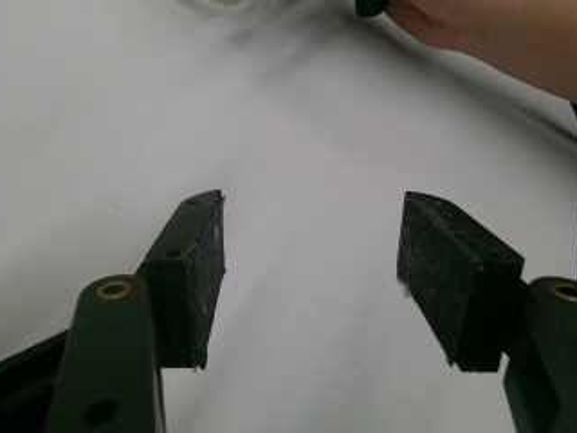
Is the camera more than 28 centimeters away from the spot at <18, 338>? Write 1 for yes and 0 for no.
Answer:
0
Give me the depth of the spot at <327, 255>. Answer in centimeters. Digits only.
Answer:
21.3
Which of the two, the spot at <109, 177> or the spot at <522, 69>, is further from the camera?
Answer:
spot at <522, 69>
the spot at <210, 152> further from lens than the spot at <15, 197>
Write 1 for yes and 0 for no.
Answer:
1
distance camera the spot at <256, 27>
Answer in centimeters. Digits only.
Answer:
28.3
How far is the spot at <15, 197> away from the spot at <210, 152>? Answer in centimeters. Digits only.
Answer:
9.6
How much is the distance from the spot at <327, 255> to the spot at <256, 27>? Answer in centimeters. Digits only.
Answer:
17.8
